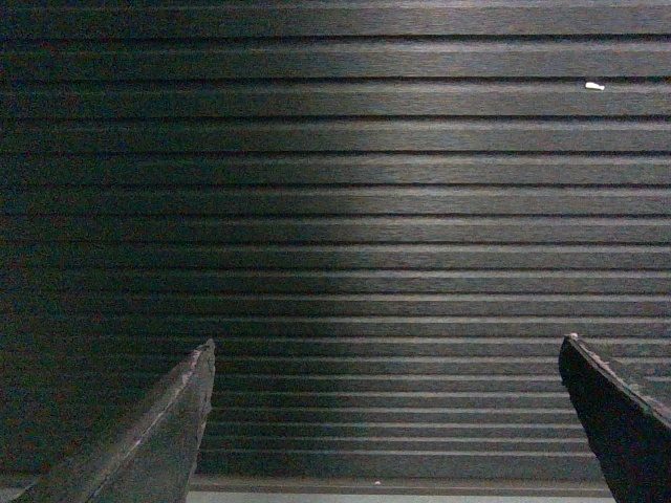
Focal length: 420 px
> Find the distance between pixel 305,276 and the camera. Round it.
33 centimetres.
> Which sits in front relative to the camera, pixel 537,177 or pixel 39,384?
Pixel 537,177.
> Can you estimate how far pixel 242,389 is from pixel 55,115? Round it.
27 centimetres.
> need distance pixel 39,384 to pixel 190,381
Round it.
39 centimetres.
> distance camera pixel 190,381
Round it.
9 centimetres.
